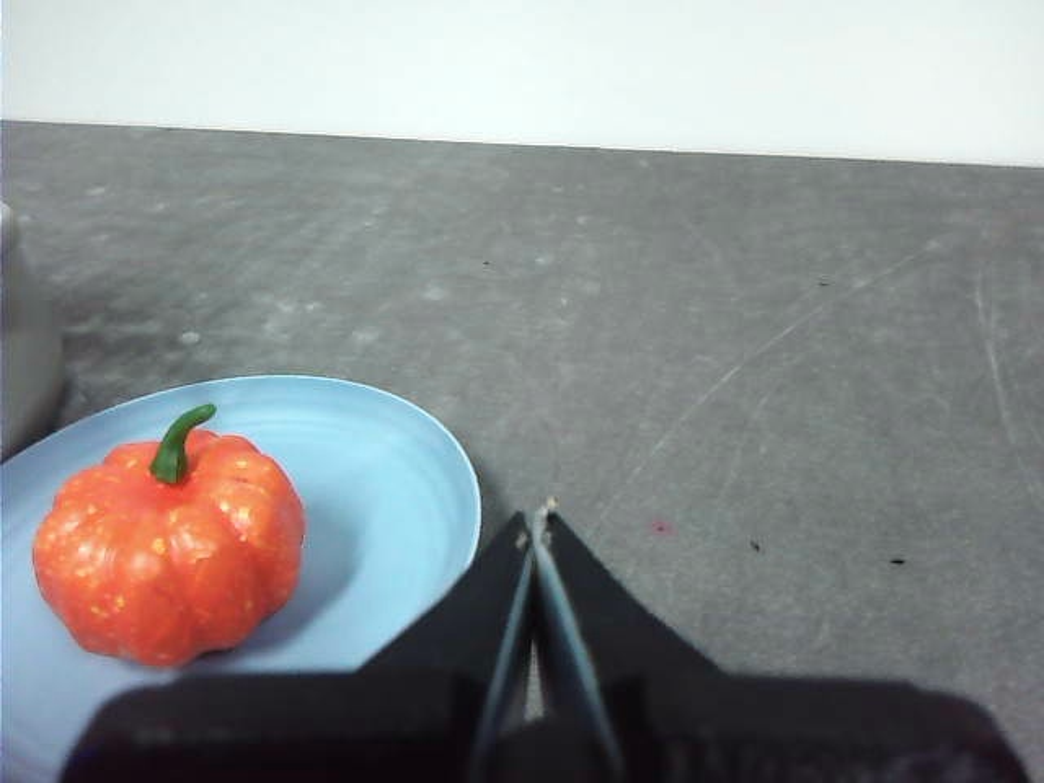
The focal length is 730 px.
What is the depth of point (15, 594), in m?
0.27
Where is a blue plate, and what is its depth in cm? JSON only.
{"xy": [385, 485], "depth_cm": 31.6}
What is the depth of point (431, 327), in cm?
43.8
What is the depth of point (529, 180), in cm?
65.6
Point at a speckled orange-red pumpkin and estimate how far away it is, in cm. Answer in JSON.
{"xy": [168, 550], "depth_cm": 21.9}
